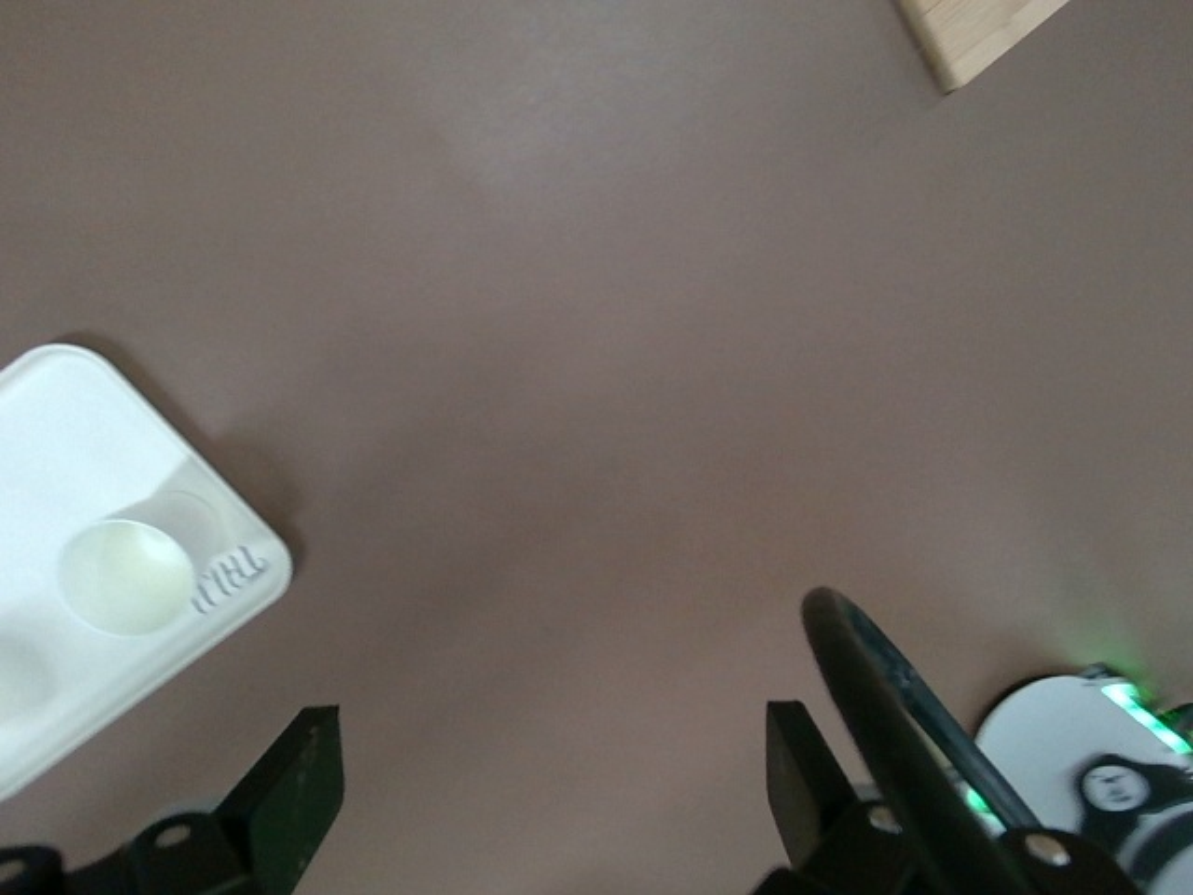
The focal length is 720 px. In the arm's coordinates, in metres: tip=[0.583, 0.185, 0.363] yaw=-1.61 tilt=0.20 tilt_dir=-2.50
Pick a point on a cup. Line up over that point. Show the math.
Cup: at (127, 575)
Spot straight below the gripper: (512, 395)
Gap right in the picture: about -0.240 m
Gap up in the picture: about -0.085 m
Picture right, in the arm's axes = (cos(yaw), sin(yaw)) = (cos(-1.61), sin(-1.61)) = (-0.039, -0.999)
Picture up, in the arm's axes = (-sin(yaw), cos(yaw)) = (0.999, -0.039)
Move = gap right * picture right + gap up * picture up = -0.240 * (-0.039, -0.999) + (-0.085) * (0.999, -0.039) = (-0.076, 0.243) m
New position = tip + move = (0.583, 0.185) + (-0.076, 0.243) = (0.507, 0.428) m
Length of the move = sqrt((-0.076)^2 + 0.243^2) = 0.255 m
Already lined up (within 0.02 m)? 0.255 >= 0.02, so no
